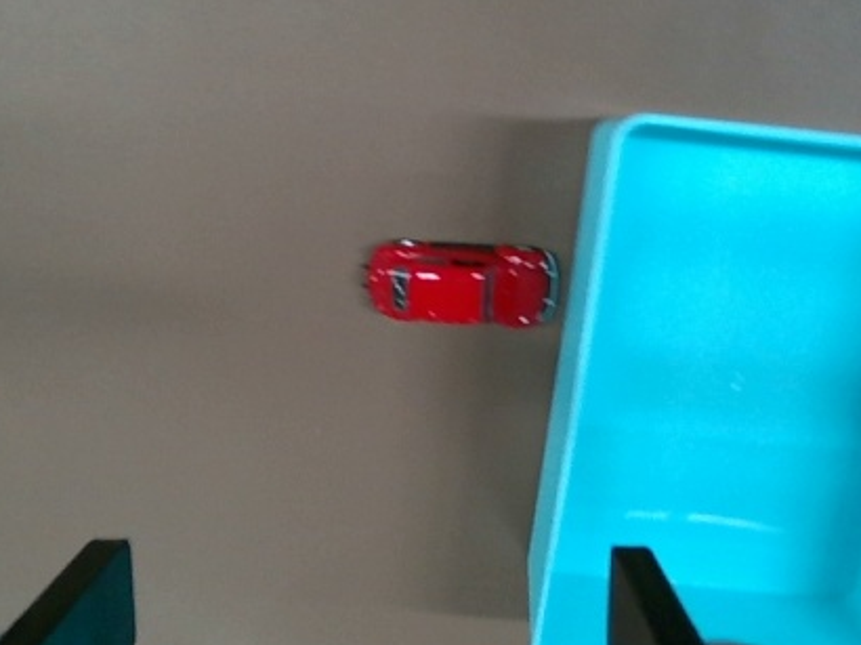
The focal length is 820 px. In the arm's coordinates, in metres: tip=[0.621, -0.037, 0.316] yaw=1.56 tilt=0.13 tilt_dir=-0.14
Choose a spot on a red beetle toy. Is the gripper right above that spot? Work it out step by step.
Red beetle toy: pixel (418, 280)
Where the gripper would land: (414, 251)
Offset right in the image: about 0.003 m
Offset up in the image: about -0.012 m
Image right, in the arm's axes = (cos(yaw), sin(yaw)) = (cos(1.56), sin(1.56)) = (0.011, 1.000)
Image up, in the arm's axes = (-sin(yaw), cos(yaw)) = (-1.000, 0.011)
Move = offset right * image right + offset up * image up = 0.003 * (0.011, 1.000) + (-0.012) * (-1.000, 0.011) = (0.012, 0.003) m
Target = tip + move = (0.621, -0.037) + (0.012, 0.003) = (0.633, -0.034) m
Distance to move = sqrt(0.012^2 + 0.003^2) = 0.012 m
Lined up (within 0.02 m)? 0.012 < 0.02, so yes
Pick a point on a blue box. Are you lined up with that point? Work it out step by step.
Blue box: pixel (826, 333)
Where the gripper would land: (414, 251)
Offset right in the image: about 0.241 m
Offset up in the image: about -0.057 m
Image right, in the arm's axes = (cos(yaw), sin(yaw)) = (cos(1.56), sin(1.56)) = (0.011, 1.000)
Image up, in the arm's axes = (-sin(yaw), cos(yaw)) = (-1.000, 0.011)
Move = offset right * image right + offset up * image up = 0.241 * (0.011, 1.000) + (-0.057) * (-1.000, 0.011) = (0.060, 0.240) m
Target = tip + move = (0.621, -0.037) + (0.060, 0.240) = (0.681, 0.203) m
Distance to move = sqrt(0.060^2 + 0.240^2) = 0.247 m
Lined up (within 0.02 m)? 0.247 >= 0.02, so no
